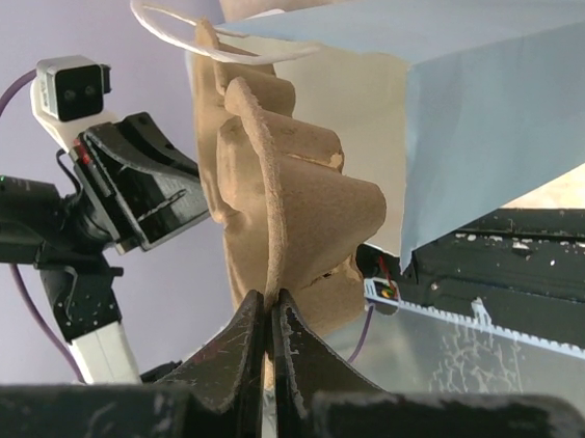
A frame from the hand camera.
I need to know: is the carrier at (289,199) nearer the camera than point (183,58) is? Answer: yes
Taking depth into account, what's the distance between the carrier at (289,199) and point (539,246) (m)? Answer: 0.416 meters
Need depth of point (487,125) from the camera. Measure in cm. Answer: 25.3 centimeters
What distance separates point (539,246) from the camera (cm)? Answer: 46.5 centimeters
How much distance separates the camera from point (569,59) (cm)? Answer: 28.0 centimeters
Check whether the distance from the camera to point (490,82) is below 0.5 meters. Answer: yes
